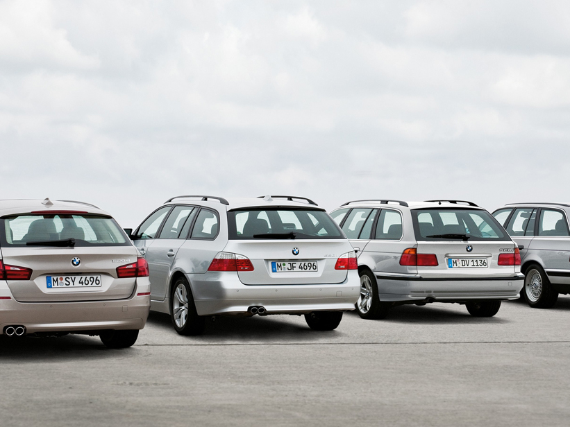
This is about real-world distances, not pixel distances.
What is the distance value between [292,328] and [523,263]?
528cm

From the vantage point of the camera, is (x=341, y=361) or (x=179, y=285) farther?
(x=179, y=285)

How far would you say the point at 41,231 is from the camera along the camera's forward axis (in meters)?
10.7

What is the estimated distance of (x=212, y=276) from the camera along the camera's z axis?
1212 cm

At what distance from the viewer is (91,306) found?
10454 mm

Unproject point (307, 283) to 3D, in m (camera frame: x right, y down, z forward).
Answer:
(0.27, 0.82, 12.35)

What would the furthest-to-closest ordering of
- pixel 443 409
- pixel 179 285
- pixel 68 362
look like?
pixel 179 285, pixel 68 362, pixel 443 409

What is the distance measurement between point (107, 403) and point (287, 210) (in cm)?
530

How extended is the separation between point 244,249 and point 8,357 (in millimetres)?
2972

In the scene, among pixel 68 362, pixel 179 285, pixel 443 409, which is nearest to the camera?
pixel 443 409

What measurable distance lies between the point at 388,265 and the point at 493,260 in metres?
1.44

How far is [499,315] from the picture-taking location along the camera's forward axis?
51.5 feet

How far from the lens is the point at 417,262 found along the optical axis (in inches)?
560

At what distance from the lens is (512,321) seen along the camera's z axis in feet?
48.6

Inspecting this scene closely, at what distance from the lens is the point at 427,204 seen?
14954 millimetres

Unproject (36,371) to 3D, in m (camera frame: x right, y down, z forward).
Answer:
(-2.28, 1.45, 9.67)

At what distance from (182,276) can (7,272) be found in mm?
2931

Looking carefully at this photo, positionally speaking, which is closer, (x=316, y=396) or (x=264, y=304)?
(x=316, y=396)

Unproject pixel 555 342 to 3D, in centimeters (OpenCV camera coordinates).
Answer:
(313, 149, 1226)

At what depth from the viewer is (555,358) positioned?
1083cm

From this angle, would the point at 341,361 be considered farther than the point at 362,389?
Yes

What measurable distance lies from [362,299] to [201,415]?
302 inches

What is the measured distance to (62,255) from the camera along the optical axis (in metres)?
10.4
